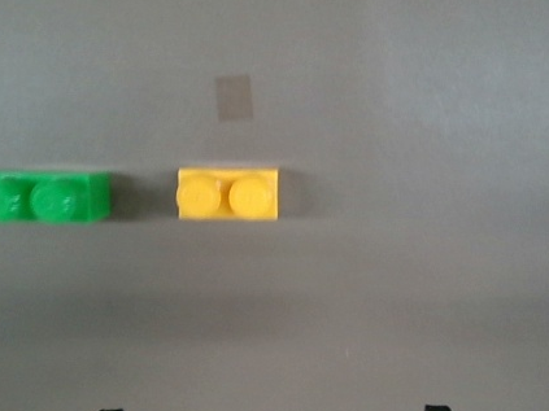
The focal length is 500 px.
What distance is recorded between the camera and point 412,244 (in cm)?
35.9

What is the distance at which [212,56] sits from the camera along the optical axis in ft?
1.135

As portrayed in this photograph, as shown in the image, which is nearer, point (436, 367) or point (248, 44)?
point (248, 44)

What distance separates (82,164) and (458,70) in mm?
267

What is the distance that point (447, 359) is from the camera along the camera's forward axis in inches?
14.53

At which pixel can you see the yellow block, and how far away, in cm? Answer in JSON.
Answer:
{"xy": [227, 193], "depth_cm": 31.6}

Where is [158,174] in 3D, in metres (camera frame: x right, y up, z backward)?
(-0.080, 0.021, -0.356)

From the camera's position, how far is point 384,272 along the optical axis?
36.2 cm

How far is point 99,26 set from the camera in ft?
1.131

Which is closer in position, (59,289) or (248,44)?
(248,44)

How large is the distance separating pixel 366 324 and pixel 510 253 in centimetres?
11.9

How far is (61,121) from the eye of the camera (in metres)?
0.353

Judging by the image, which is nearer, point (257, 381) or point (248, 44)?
point (248, 44)

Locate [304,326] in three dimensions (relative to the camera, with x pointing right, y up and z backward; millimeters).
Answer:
(22, -89, -367)

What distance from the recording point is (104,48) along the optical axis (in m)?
0.346

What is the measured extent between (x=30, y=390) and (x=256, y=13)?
31.6 cm

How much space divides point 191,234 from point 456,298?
200mm

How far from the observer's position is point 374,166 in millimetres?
353

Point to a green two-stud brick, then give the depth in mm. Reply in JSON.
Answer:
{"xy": [42, 197], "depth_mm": 305}
